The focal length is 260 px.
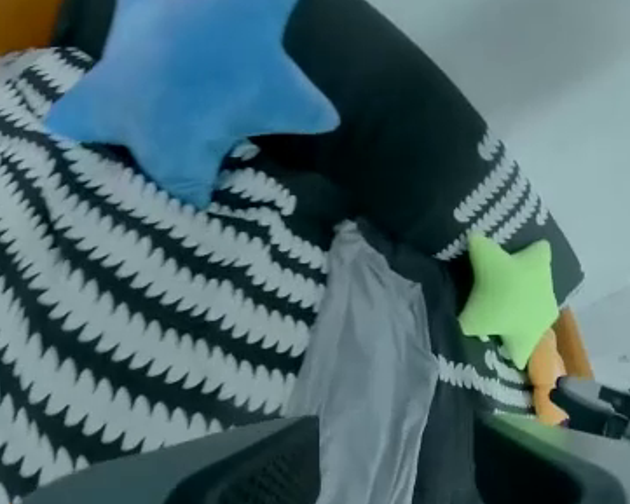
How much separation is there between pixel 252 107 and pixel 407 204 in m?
0.33

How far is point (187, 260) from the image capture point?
28.7cm

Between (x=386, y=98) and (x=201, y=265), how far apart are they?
0.36m

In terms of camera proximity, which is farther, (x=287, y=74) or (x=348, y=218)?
(x=348, y=218)

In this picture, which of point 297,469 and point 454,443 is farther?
point 454,443

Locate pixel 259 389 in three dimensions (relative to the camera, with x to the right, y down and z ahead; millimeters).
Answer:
(-62, 135, 249)

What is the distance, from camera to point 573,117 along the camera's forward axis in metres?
0.35

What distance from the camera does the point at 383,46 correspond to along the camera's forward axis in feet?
1.16

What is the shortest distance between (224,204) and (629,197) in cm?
99.7

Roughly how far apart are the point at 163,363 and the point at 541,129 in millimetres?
728

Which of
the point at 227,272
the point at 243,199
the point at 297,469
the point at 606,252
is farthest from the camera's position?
the point at 606,252

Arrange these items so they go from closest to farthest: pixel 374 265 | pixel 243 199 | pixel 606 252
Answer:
pixel 243 199 < pixel 374 265 < pixel 606 252

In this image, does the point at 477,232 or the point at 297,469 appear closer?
the point at 297,469

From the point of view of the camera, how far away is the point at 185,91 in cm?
26.8

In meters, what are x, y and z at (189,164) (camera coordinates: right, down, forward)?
(-0.147, -0.100, 0.304)

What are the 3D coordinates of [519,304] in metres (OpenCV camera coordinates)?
(0.449, 0.110, 0.456)

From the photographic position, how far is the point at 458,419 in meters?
0.33

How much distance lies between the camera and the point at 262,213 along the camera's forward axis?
359 mm

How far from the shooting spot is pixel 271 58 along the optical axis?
286 mm

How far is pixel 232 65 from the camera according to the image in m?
0.27

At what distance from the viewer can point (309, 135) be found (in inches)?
17.06

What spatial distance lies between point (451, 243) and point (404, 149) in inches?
9.88

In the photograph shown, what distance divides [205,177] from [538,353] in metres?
0.81
